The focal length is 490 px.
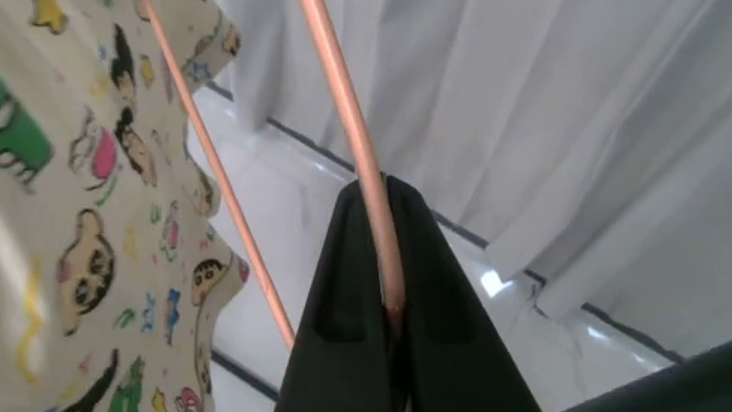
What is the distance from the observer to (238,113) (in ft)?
4.439

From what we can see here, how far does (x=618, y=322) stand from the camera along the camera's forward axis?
3.808 ft

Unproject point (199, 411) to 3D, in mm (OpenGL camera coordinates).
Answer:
(-134, -164, -377)

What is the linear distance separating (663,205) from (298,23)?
828mm

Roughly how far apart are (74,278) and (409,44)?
2.951 feet

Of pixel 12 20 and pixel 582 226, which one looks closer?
pixel 12 20

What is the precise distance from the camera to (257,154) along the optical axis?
4.403 ft

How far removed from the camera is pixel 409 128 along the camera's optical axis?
1.139m

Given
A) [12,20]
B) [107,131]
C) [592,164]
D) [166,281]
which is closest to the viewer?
[12,20]

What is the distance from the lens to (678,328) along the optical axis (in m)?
1.075

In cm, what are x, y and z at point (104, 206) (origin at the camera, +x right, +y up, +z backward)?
(-12.3, 0.0, -21.8)

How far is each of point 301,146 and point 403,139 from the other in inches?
13.28

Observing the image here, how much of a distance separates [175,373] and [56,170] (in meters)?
0.208

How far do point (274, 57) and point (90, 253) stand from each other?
1.102 metres

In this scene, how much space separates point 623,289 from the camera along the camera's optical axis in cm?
107.9

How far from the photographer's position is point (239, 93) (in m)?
1.300

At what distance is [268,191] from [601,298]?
0.846 meters

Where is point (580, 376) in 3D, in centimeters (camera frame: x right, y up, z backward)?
(47.8, -38.4, -111.9)

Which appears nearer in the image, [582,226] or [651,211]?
[651,211]

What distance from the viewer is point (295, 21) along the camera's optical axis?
112.3 cm

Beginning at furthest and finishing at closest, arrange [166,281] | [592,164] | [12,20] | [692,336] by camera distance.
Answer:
[692,336]
[592,164]
[166,281]
[12,20]

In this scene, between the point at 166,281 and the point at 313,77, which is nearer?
the point at 166,281

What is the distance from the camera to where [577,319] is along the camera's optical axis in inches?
46.48
